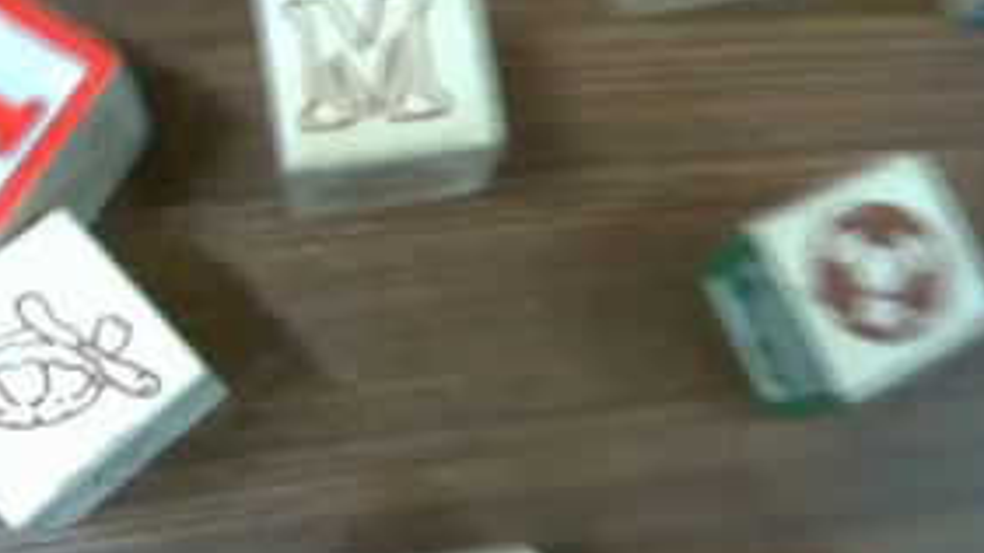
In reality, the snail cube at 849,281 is 4.2 centimeters wide.
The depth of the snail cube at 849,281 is 16.8 centimeters.
